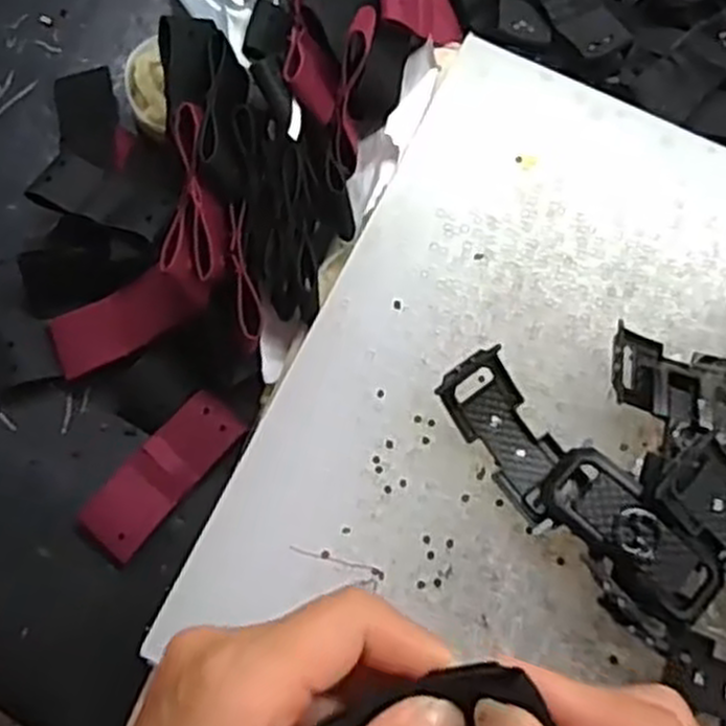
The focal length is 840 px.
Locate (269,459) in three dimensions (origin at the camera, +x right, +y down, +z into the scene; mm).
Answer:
(-33, 31, 300)

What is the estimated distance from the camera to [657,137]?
33.0 cm

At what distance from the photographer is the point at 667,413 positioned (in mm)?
295

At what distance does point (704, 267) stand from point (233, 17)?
210mm

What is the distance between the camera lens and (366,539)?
29.8cm

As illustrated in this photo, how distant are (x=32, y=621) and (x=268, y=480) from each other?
10.6 centimetres

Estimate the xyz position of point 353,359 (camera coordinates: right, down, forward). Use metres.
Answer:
(-0.004, -0.003, 0.307)

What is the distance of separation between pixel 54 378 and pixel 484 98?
20.6 cm

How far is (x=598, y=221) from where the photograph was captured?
1.061 ft

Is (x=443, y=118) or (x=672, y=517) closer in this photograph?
(x=672, y=517)

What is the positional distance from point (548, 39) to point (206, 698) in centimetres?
28.9

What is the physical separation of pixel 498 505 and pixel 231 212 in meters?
0.139

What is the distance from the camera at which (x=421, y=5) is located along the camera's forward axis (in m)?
0.349

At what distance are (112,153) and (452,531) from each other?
20.5cm

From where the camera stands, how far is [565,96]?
0.331 meters

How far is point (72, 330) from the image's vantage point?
335mm

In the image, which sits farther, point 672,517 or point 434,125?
point 434,125

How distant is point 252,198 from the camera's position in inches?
12.31

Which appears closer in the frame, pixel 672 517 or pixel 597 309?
pixel 672 517

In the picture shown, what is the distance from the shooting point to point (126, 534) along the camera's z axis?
1.067 feet

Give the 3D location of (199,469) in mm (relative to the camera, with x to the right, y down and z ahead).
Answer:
(-64, 38, 336)
